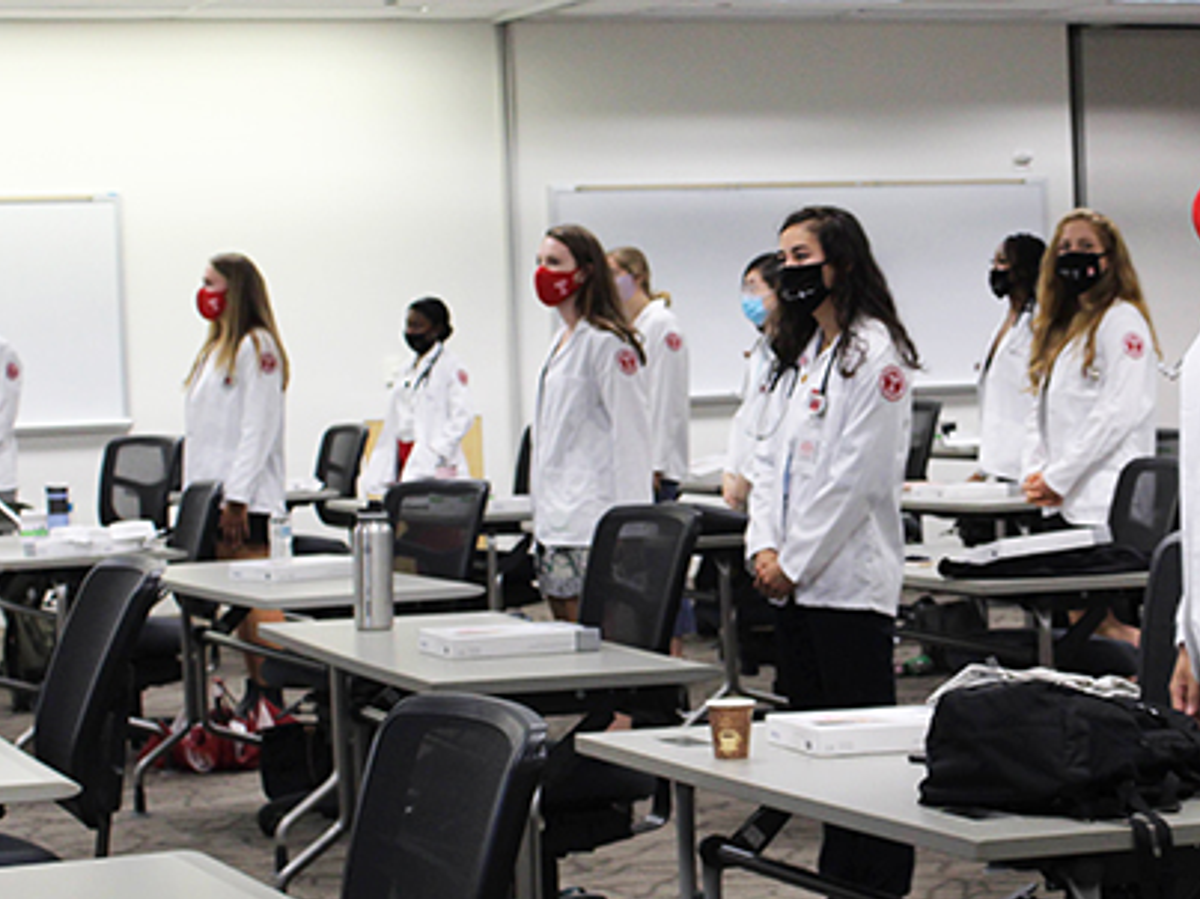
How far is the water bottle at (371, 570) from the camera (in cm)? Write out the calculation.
Edge pixels: (372, 511), (373, 631)
Real span ≈ 26.2 cm
Span in the image = √((373 − 372)² + (631 − 511)²) = 120 px
Focal length ≈ 2160 px
Distance = focal length × real span ÷ span in the image = 2160 × 26.2 ÷ 120 = 471.6 cm
